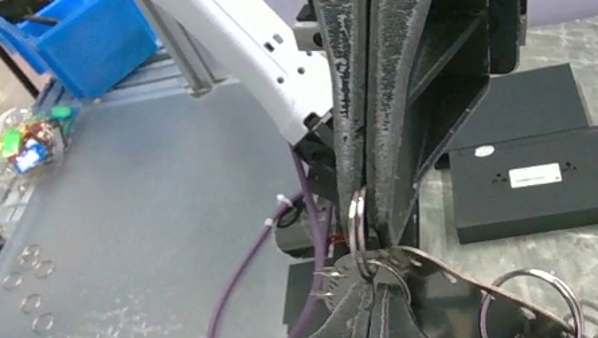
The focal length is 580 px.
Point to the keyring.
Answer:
[358,223]

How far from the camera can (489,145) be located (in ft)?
1.84

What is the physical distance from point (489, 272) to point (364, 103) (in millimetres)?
399

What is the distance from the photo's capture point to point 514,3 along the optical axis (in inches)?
6.74

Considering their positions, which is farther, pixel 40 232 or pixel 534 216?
pixel 40 232

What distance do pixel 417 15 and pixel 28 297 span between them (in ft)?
2.15

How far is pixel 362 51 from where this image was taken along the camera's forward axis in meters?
0.14

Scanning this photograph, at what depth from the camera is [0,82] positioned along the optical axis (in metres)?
2.92

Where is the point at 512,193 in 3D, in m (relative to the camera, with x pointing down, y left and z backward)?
(0.022, -0.196, -0.513)

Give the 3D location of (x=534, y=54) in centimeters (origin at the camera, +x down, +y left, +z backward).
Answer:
(-13.7, -27.6, -66.4)

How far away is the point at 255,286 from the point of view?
57.6cm

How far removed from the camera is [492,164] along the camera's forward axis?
0.54 meters

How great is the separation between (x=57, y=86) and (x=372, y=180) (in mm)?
898

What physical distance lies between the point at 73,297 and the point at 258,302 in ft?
0.73

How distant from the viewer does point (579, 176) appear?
1.638ft

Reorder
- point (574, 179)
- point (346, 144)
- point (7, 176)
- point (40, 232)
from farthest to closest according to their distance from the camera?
point (7, 176) → point (40, 232) → point (574, 179) → point (346, 144)

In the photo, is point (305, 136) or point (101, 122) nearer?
point (305, 136)

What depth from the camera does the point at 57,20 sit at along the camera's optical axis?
1003 millimetres
